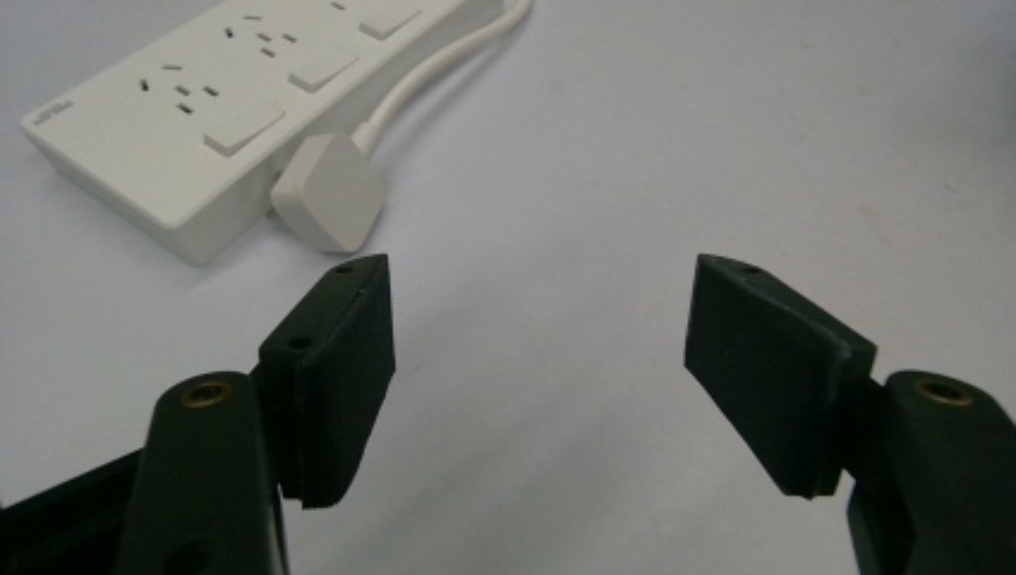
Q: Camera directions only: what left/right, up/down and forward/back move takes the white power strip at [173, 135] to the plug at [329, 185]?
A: Right: 6.4cm, then down: 2.2cm, then back: 1.4cm.
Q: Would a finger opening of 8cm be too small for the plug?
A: No.
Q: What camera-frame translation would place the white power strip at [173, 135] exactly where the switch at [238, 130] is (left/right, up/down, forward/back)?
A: Right: 2.4cm, then up: 0.2cm, then forward: 0.1cm.
